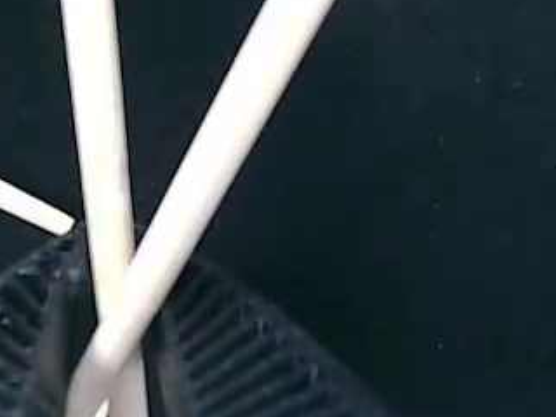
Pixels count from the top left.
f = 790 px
- I'd like the distance from the camera to the spot at pixel (42, 195). Measure in cm.
= 17.0
- I'd like the distance from the camera to the spot at pixel (379, 251). Measure in cm.
= 19.5
- I'd like the distance from the camera to the spot at pixel (445, 332). Measure in cm.
= 19.6
